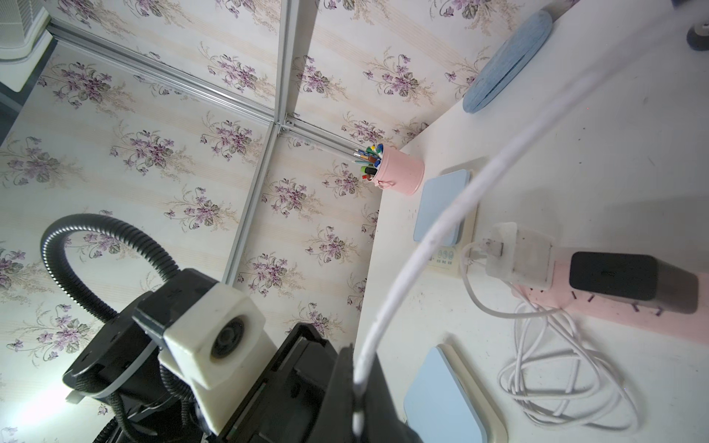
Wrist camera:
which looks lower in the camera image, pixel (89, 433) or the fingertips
In the camera image, pixel (89, 433) appears lower than the fingertips.
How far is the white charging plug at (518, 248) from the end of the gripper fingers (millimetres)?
About 218 mm.
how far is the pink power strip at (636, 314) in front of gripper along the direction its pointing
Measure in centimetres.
That'd be 8.2 cm.
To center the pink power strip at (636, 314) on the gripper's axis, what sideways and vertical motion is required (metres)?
The alignment correction needed for the pink power strip at (636, 314) in the gripper frame is 0.217 m to the right and 0.060 m down.
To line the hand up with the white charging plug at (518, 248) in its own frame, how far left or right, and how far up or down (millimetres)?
Move 156 mm to the right and 44 mm down.
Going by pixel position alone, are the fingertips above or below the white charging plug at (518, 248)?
The fingertips appear below the white charging plug at (518, 248) in the photo.
